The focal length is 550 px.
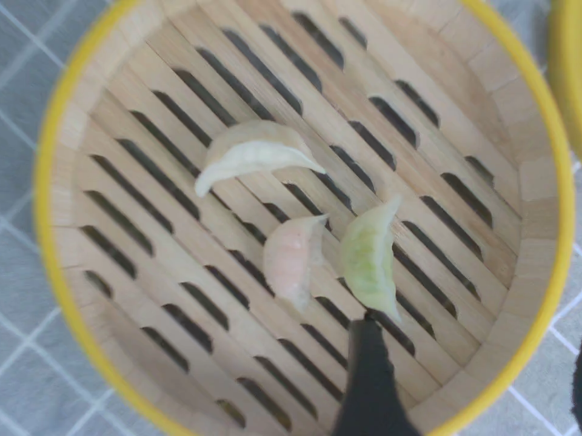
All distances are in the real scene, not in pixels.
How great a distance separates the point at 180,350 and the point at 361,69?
15.3cm

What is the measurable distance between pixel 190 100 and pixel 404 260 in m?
0.125

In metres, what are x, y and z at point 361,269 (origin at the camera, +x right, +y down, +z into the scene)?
(0.031, 0.023, 0.243)

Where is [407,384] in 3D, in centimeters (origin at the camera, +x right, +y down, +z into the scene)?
(5.3, 7.6, 25.2)

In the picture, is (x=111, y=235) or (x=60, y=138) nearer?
(x=60, y=138)

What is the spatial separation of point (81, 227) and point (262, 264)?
84 mm

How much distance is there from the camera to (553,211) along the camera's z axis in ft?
0.770

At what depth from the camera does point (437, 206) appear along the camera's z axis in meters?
0.266

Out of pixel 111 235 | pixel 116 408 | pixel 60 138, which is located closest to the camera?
pixel 60 138

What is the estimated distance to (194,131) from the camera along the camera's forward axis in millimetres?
253

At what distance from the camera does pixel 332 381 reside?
0.848 ft

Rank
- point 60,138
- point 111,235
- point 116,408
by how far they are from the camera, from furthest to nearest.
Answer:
point 116,408 → point 111,235 → point 60,138

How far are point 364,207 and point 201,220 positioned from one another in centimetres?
7.6

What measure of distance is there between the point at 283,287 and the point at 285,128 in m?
0.071

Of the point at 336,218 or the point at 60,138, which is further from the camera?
the point at 336,218

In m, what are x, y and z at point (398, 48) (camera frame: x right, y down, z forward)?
(0.048, -0.077, 0.255)

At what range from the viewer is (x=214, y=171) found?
23.6 centimetres

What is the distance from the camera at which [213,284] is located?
25.2cm

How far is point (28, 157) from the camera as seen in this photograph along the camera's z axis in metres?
0.270

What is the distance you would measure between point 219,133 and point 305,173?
44 mm

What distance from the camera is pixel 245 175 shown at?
0.252m

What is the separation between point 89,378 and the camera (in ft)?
0.912
